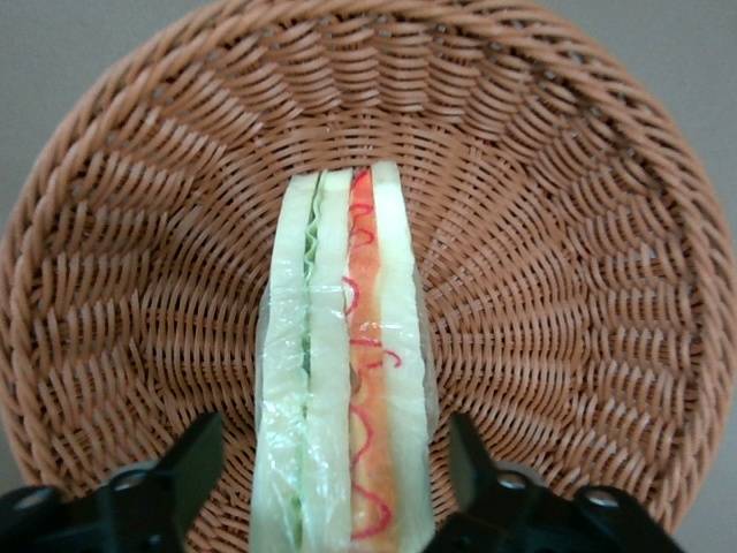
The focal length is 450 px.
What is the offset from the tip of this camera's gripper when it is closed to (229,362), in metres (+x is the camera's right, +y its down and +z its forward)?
(-0.056, -0.014, 0.051)

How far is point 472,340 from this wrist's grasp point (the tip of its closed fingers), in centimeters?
8.5

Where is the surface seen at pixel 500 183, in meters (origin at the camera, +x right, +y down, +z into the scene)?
(0.060, -0.046, 0.208)

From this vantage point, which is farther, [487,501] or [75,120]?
[75,120]

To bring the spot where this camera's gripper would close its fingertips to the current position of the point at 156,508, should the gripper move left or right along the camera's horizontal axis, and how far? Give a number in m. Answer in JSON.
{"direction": "left", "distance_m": 0.035}

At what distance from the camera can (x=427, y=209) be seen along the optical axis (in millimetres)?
207

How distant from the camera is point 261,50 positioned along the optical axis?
0.16m

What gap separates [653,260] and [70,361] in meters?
0.25

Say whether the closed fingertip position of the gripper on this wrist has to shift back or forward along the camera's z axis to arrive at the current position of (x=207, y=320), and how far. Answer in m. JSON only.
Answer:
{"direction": "forward", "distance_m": 0.048}

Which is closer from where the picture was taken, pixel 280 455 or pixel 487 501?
pixel 487 501

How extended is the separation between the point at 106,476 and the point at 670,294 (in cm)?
25.6

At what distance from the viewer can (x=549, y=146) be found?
0.19 meters

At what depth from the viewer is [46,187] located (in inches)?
6.28

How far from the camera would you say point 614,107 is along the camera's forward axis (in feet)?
0.52

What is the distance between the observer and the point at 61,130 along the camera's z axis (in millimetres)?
156

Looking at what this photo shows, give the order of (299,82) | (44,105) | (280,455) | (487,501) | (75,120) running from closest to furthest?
(487,501), (280,455), (75,120), (299,82), (44,105)

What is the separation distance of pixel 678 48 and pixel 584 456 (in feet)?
0.66

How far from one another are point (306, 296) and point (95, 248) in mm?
100

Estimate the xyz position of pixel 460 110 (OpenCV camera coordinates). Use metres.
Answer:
(0.039, -0.075, 0.195)

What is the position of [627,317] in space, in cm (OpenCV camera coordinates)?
(11.8, 1.6, 20.5)

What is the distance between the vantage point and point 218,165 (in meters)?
0.20

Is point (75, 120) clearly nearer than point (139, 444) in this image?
Yes

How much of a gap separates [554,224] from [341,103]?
0.375 feet

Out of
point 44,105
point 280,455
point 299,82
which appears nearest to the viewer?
point 280,455

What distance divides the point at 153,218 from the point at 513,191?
0.536 feet

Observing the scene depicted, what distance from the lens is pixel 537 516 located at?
100mm

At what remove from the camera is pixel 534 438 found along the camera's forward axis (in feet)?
0.74
